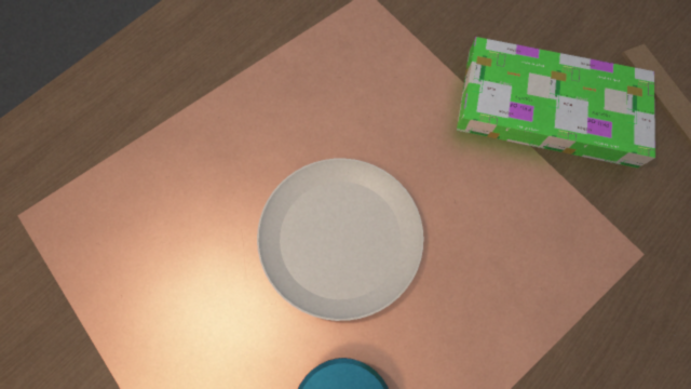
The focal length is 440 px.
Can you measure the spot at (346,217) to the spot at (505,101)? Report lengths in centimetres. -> 21
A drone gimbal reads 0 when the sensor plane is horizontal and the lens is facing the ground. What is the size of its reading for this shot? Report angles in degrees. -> 20
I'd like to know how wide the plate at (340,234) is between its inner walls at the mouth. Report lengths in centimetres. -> 16
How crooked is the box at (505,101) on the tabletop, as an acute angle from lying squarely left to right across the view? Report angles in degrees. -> 13
